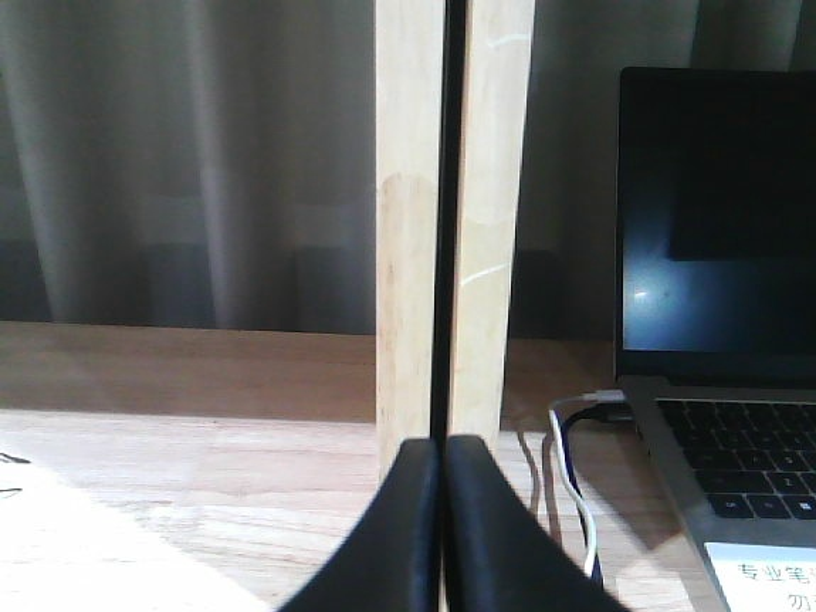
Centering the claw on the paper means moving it 15 centimetres to the right and 16 centimetres down.
